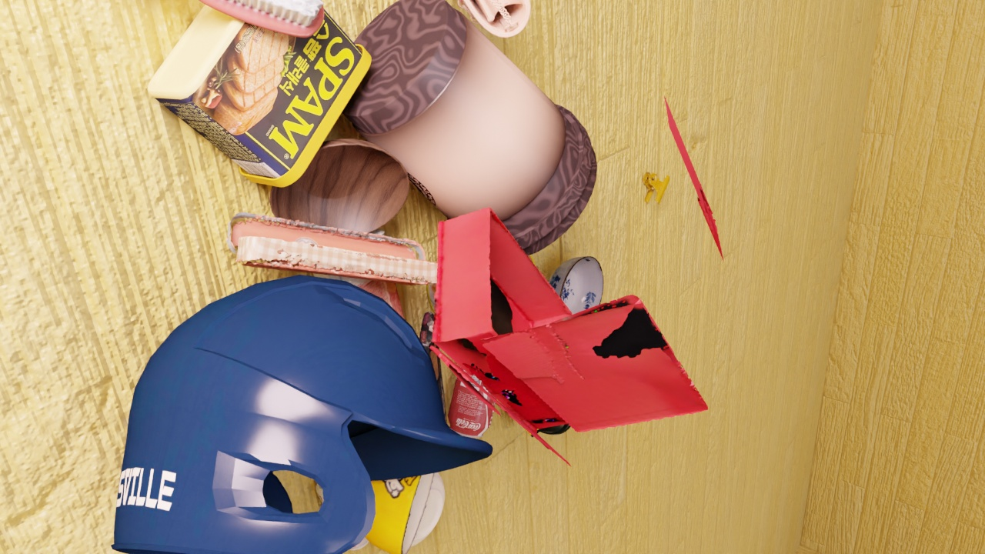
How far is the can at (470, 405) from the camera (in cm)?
86.1
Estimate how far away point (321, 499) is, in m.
0.724
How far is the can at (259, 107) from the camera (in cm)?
53.9
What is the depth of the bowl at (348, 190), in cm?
61.7
